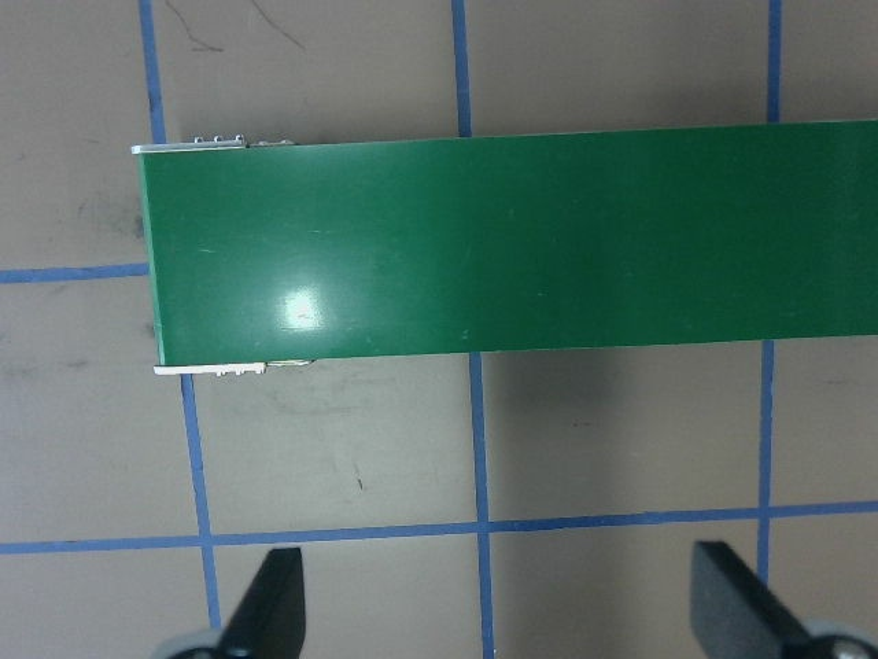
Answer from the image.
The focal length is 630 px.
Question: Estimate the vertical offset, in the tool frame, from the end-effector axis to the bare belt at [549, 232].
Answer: 0.096 metres up

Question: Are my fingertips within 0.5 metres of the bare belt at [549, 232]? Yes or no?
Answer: Yes

